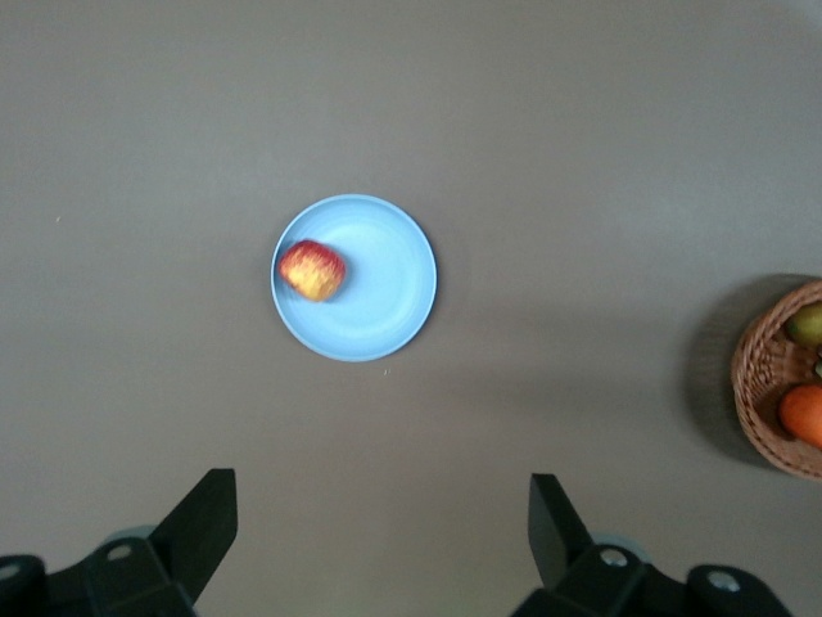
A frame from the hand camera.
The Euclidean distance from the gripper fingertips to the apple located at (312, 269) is 16.4 inches.
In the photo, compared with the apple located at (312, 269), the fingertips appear lower.
